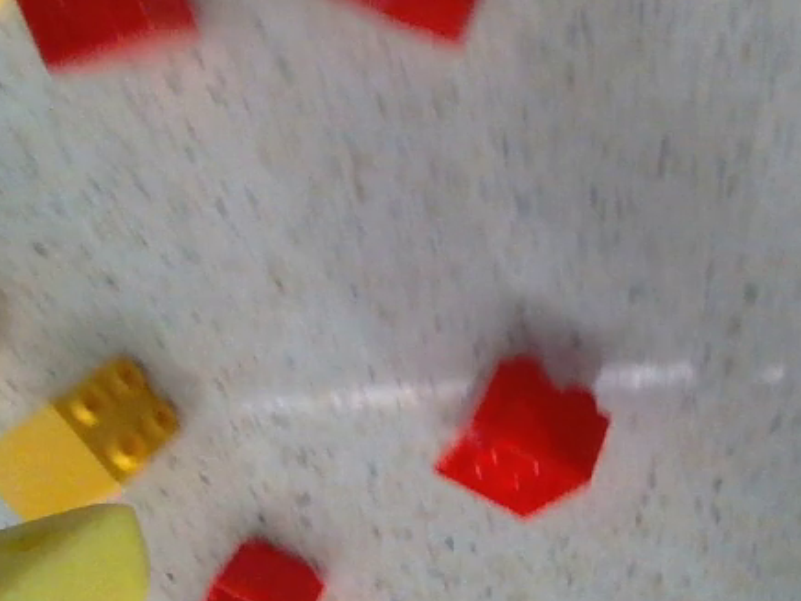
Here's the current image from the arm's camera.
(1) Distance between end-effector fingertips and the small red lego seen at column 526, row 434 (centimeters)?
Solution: The small red lego seen at column 526, row 434 is 7.8 centimeters away.
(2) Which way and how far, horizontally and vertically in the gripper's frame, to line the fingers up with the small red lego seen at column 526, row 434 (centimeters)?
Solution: The in-plane displacement from the gripper axis to the small red lego seen at column 526, row 434 amounts to 1.0 centimeters to the right and 3.8 centimeters down.
